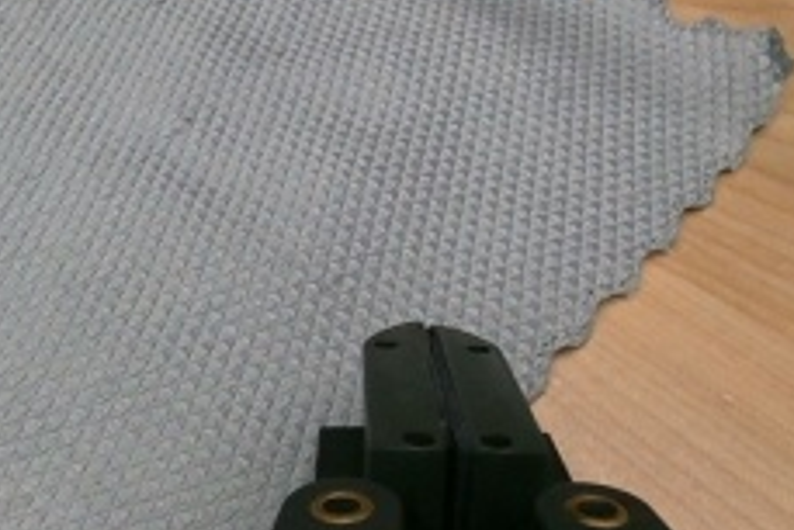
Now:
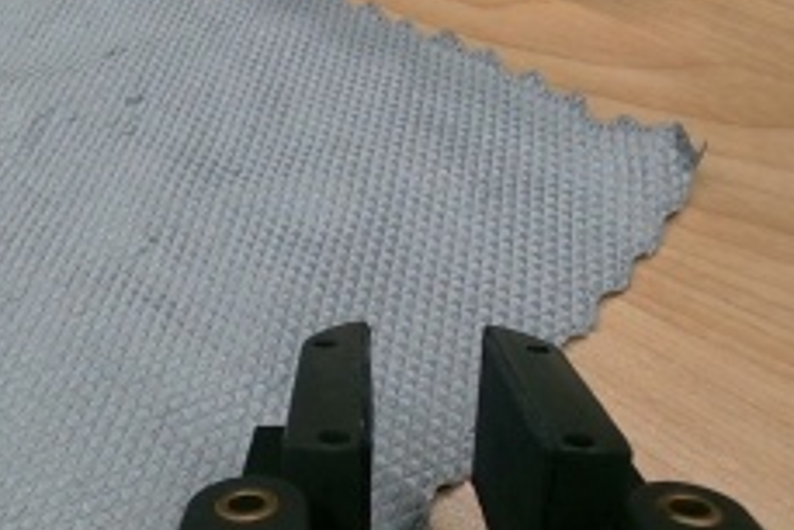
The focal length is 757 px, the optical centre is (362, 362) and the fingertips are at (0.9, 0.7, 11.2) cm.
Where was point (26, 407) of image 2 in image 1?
[49, 295]
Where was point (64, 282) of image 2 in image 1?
[88, 161]
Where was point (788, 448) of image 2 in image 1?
out of view
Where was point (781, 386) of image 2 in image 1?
out of view
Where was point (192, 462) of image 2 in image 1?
[237, 364]
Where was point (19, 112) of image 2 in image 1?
out of view
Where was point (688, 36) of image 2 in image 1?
out of view
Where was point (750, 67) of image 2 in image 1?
out of view
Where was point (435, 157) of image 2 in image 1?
[500, 50]
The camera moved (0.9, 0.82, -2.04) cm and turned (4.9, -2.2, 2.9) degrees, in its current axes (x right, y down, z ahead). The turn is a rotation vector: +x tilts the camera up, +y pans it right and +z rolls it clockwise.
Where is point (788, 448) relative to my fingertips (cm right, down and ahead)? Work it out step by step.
Same point in image 1: out of view, so can't triangulate
Depth by eye ≈ 12.7 cm
Right of the camera = (x - centre x) × depth / focal length = (788 - 362) × 12.7 / 757 = 7.1 cm
Down from the camera = (y - centre y) × depth / focal length = (448 - 362) × 12.7 / 757 = 1.4 cm
Offset = (right, down, depth) - fingertips = (7.1, 1.4, 12.7) - (0.9, 0.7, 11.2) = (6.2, 0.7, 1.5) cm
Would the fingertips close on that exact spot? no
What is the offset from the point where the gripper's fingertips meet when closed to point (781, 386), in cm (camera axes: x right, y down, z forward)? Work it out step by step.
Same point in image 1: out of view, so can't triangulate
Depth by eye ≈ 13.4 cm
Right of the camera = (x - centre x) × depth / focal length = (781 - 362) × 13.4 / 757 = 7.4 cm
Down from the camera = (y - centre y) × depth / focal length = (386 - 362) × 13.4 / 757 = 0.4 cm
Offset = (right, down, depth) - fingertips = (7.4, 0.4, 13.4) - (0.9, 0.7, 11.2) = (6.5, -0.3, 2.2) cm
Would the fingertips close on that exact spot? no
